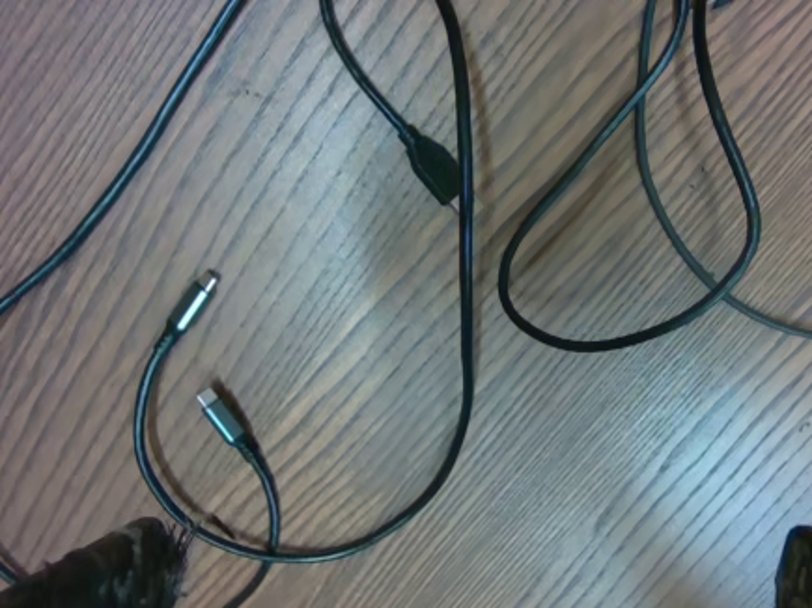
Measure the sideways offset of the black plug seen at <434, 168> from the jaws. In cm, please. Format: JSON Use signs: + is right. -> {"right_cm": -2.5}
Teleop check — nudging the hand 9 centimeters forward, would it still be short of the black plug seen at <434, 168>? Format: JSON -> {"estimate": true}
